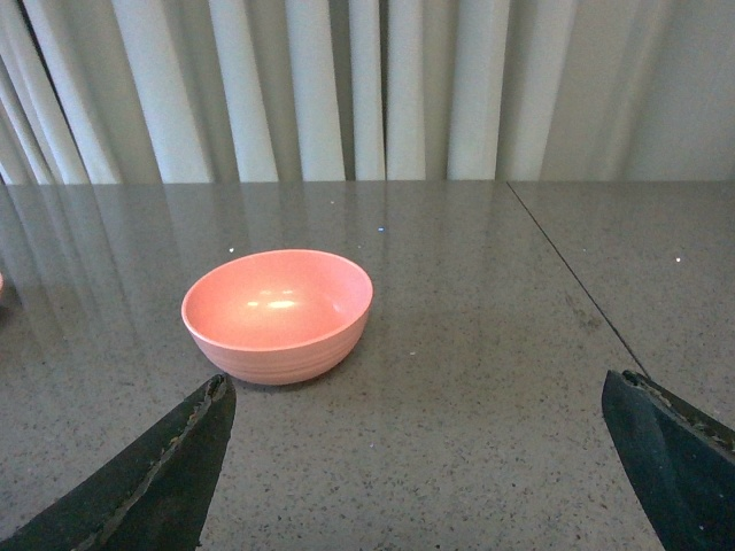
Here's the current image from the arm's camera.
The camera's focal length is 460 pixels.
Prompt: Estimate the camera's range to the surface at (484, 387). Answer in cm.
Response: Looks like 32 cm.

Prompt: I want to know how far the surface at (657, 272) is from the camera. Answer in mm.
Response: The surface at (657, 272) sits about 455 mm away.

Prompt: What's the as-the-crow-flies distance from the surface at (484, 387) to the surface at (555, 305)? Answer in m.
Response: I get 0.13 m.

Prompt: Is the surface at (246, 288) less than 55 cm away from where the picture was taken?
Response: Yes

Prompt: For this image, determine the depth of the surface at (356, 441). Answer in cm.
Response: It's about 28 cm away.

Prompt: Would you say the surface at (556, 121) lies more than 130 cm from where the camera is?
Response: No

